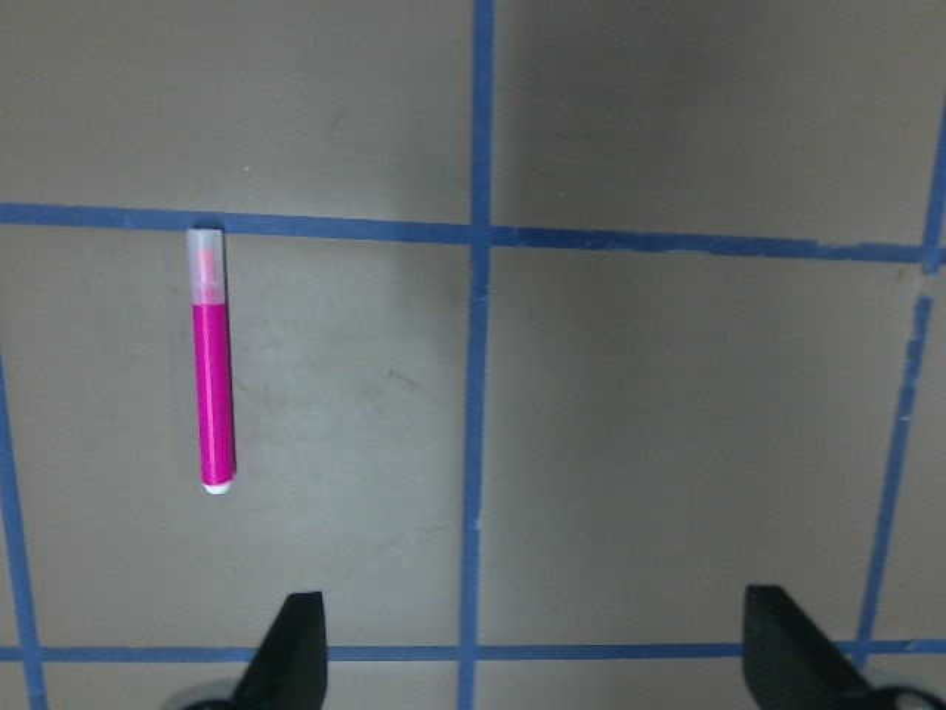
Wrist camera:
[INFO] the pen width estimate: 1.7 cm.
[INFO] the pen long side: 13.4 cm.
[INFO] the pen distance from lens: 33.5 cm.
